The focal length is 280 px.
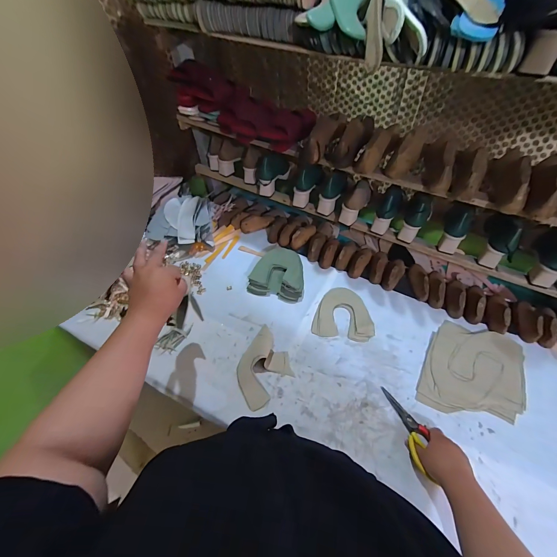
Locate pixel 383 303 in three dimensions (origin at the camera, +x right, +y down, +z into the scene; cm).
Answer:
(32.3, 7.5, 85.3)

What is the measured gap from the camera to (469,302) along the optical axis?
0.79m

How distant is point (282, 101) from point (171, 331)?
3.273 ft

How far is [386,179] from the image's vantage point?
75.4 centimetres

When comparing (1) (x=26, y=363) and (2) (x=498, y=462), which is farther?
(1) (x=26, y=363)

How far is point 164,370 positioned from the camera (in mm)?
735

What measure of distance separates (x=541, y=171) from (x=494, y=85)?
319 mm

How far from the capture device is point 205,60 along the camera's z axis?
110.0cm

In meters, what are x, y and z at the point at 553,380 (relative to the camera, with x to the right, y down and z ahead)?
(0.690, 0.257, 0.699)

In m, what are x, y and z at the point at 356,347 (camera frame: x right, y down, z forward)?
(0.216, 0.191, 0.767)

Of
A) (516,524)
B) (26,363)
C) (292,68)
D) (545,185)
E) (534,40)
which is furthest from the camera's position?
(26,363)

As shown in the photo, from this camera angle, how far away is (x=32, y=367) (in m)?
1.18

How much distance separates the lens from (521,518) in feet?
1.77

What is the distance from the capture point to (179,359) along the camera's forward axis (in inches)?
29.83

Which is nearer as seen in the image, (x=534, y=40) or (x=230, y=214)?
(x=534, y=40)

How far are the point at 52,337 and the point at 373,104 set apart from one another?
1593mm

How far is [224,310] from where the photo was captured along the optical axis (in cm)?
86.2

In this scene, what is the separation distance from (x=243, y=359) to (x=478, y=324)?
678mm

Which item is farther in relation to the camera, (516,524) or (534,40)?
(516,524)

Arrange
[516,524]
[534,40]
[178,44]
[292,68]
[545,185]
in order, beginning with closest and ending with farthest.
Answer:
[534,40] → [516,524] → [545,185] → [178,44] → [292,68]

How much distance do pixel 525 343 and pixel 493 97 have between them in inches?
27.27

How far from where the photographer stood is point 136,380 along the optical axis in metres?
0.43

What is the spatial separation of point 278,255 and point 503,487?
77.2 cm
